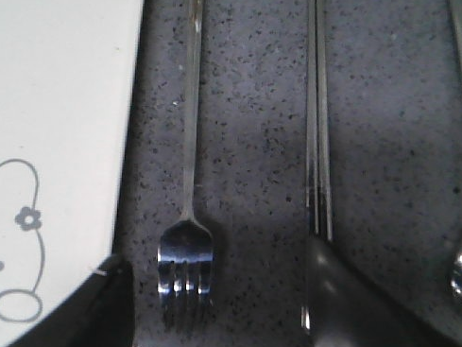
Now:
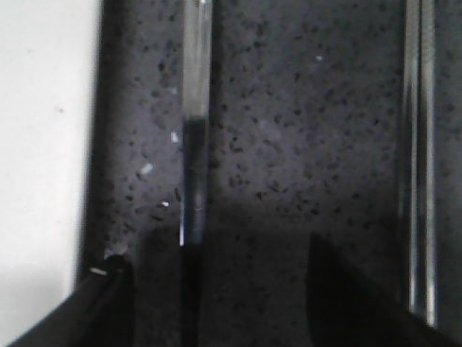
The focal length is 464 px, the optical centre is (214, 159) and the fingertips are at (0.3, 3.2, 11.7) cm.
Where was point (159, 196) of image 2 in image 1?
[171, 98]
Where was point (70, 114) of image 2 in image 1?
[122, 51]
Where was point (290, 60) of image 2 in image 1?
[246, 29]
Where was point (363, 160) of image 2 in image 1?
[287, 81]
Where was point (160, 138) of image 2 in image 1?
[172, 67]
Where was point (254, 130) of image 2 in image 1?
[226, 64]
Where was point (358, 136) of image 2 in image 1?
[284, 69]
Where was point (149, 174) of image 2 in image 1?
[166, 86]
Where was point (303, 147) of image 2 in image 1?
[254, 74]
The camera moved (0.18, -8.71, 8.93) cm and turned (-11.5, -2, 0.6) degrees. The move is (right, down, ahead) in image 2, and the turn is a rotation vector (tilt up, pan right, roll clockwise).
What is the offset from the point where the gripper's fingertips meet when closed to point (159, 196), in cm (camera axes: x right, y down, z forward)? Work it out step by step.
Match in image 1: (171, 98)
Lens distortion: small
Corrected for the turn = (171, 98) rotated by (11.5, 2, -0.6) degrees = (184, 0)
Shift in y = 0 - 196 = -196 px
Pixels from centre = 0 - 159 = -159 px
Depth = (focal length * move down - pixels from centre * move ahead) / shift = (464 * (-8.71) - (-159) * 8.93) / (-196) = (-4041.44 - (-1419.87)) / (-196) = -2621.57 / (-196) = 13.4 cm
Right of the camera = (x - centre x) * depth / focal length = (159 - 214) * 13.4 / 464 = -1.6 cm
Down from the camera = (y - centre y) * depth / focal length = (196 - 159) * 13.4 / 464 = 1.1 cm
From the fingertips = (right, down, depth) - fingertips = (-1.6, 1.1, 13.4) - (0.3, 3.2, 11.7) = (-1.9, -2.1, 1.7) cm
If I closed now, would that point be between the fingertips? no
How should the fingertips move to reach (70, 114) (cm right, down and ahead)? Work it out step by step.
Match in image 1: (122, 51)
Lens distortion: small
Corrected for the turn = (122, 51) rotated by (11.5, 2, -0.6) degrees = (131, -51)
Shift in y = -51 - 114 = -165 px
Pixels from centre = -51 - 159 = -210 px
Depth = (focal length * move down - pixels from centre * move ahead) / shift = (464 * (-8.71) - (-210) * 8.93) / (-165) = (-4041.44 - (-1875.3)) / (-165) = -2166.14 / (-165) = 13.1 cm
Right of the camera = (x - centre x) * depth / focal length = (70 - 214) * 13.1 / 464 = -4.1 cm
Down from the camera = (y - centre y) * depth / focal length = (114 - 159) * 13.1 / 464 = -1.3 cm
From the fingertips = (right, down, depth) - fingertips = (-4.1, -1.3, 13.1) - (0.3, 3.2, 11.7) = (-4.4, -4.5, 1.4) cm
If I closed now, would that point be between the fingertips? no
